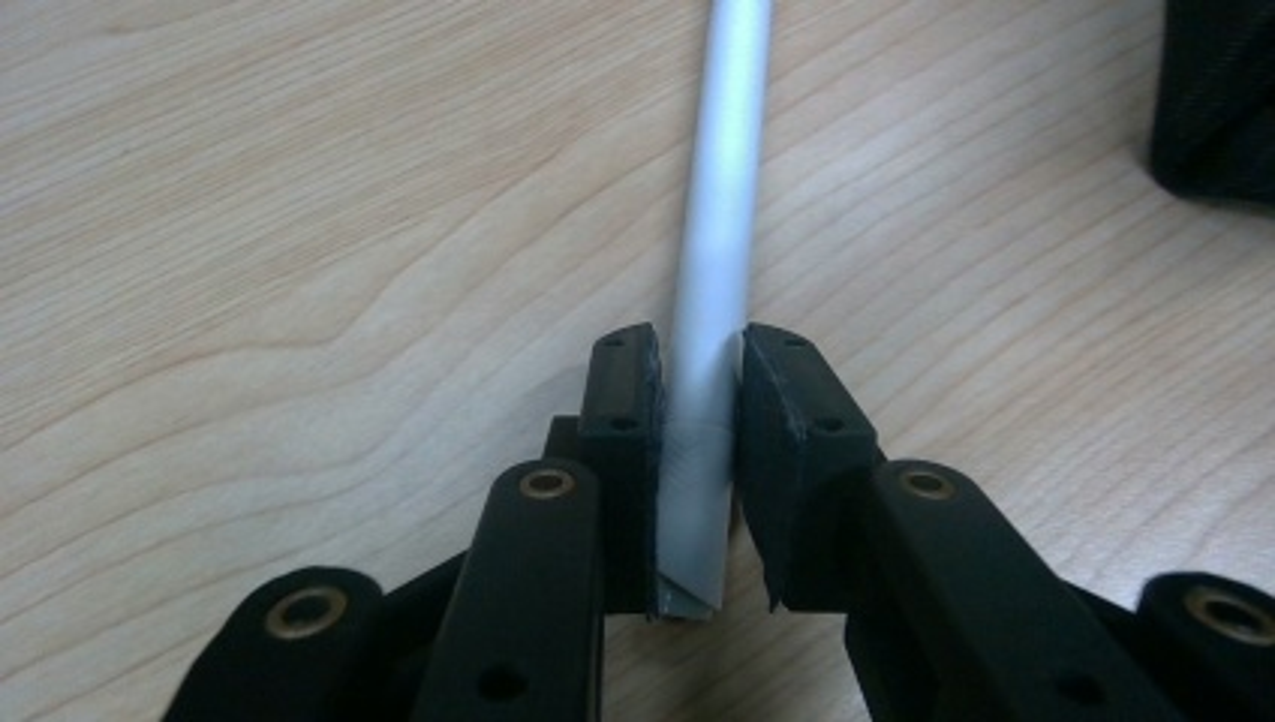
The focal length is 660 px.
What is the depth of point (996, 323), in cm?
11.6
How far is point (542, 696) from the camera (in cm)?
4.8
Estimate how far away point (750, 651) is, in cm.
10.1
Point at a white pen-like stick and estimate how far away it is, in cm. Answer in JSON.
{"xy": [711, 314], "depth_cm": 9.8}
